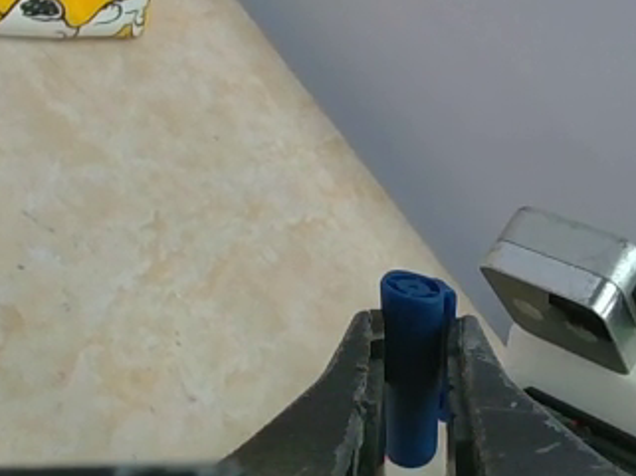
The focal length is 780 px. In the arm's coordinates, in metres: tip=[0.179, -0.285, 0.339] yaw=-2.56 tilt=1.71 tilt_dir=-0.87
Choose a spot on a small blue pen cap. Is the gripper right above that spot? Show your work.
Small blue pen cap: pixel (411, 363)
Spot straight below the gripper: (421, 334)
Error right in the image ≈ -0.001 m
Error up in the image ≈ -0.007 m
Image right, in the arm's axes = (cos(yaw), sin(yaw)) = (cos(-2.56), sin(-2.56)) = (-0.836, -0.549)
Image up, in the arm's axes = (-sin(yaw), cos(yaw)) = (0.549, -0.836)
Move = error right * image right + error up * image up = -0.001 * (-0.836, -0.549) + (-0.007) * (0.549, -0.836) = (-0.003, 0.006) m
Goal = tip + move = (0.179, -0.285) + (-0.003, 0.006) = (0.176, -0.279) m
Length of the move = sqrt((-0.003)^2 + 0.006^2) = 0.007 m
Lined up (within 0.02 m)? 0.007 < 0.02, so yes
